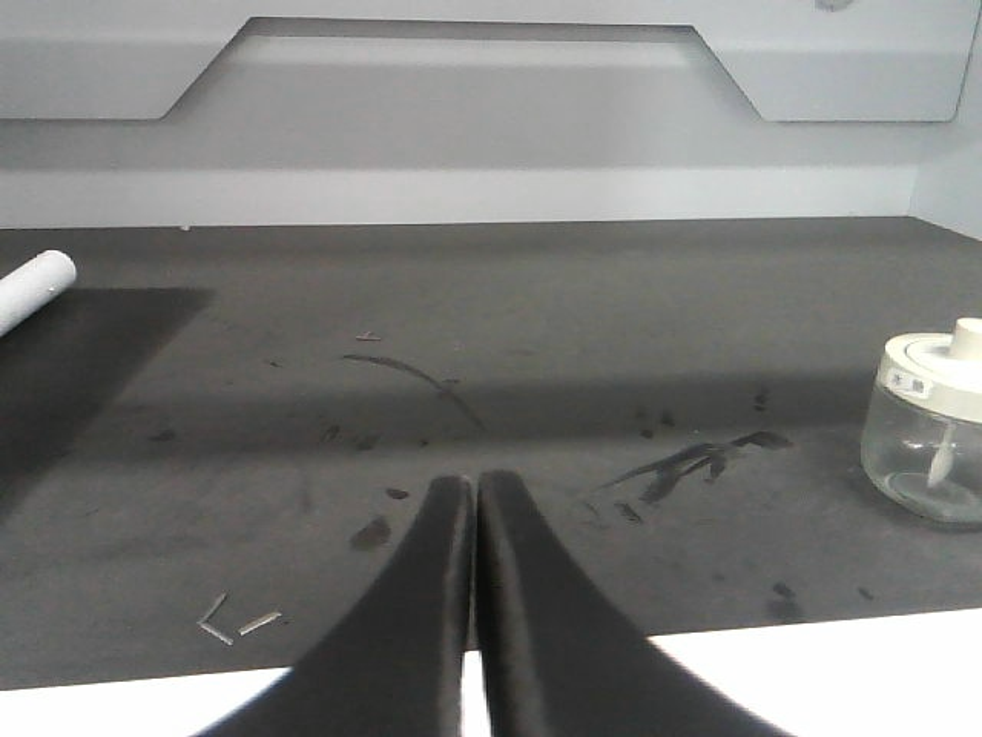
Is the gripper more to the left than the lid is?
Yes
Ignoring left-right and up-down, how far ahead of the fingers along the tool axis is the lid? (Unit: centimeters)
25.0
